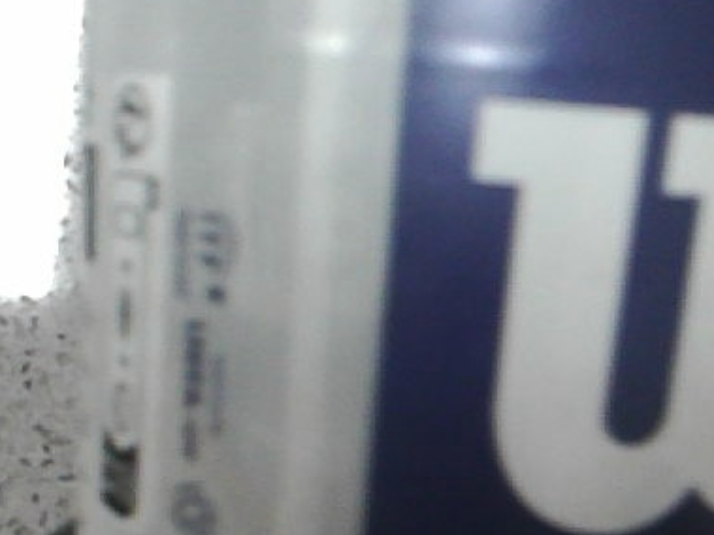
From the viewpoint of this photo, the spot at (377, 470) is 2.6 in away.
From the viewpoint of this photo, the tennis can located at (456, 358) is 2.6 in away.
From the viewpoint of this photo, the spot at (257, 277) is 2.6 in away.
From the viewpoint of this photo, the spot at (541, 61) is 2.5 in away.
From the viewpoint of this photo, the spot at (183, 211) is 2.7 in away.
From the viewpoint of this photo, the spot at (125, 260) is 2.8 in away.
